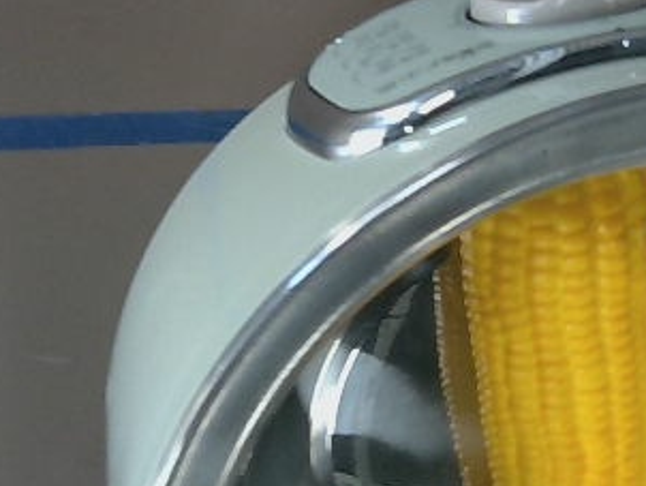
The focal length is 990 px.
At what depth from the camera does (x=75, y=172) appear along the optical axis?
31.5cm

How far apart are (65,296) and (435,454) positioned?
131mm

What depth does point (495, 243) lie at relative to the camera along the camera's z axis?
0.247 m

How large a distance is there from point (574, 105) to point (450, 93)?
0.084ft

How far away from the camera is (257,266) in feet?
0.641

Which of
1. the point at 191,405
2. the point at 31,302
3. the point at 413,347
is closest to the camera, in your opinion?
the point at 191,405

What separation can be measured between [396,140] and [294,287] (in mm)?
38

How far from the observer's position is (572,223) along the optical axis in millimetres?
238

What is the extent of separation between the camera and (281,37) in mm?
310

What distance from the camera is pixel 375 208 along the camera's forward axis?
18.8cm

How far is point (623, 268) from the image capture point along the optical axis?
0.794 feet

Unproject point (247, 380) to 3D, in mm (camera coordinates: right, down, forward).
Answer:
(-15, 26, 190)

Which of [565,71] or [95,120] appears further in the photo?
[95,120]

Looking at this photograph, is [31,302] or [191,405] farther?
[31,302]

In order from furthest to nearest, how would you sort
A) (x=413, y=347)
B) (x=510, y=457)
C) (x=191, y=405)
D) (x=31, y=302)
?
(x=31, y=302) → (x=413, y=347) → (x=510, y=457) → (x=191, y=405)

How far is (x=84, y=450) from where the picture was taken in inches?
13.54

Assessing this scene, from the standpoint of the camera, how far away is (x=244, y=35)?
308 mm

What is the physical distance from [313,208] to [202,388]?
4.1 centimetres

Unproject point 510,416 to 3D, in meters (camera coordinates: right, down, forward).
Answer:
(0.051, 0.047, 0.267)

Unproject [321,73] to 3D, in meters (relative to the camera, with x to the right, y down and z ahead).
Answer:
(0.000, -0.039, 0.232)

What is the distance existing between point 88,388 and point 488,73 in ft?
0.637

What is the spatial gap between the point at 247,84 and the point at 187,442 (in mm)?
151

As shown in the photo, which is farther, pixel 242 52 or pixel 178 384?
pixel 242 52
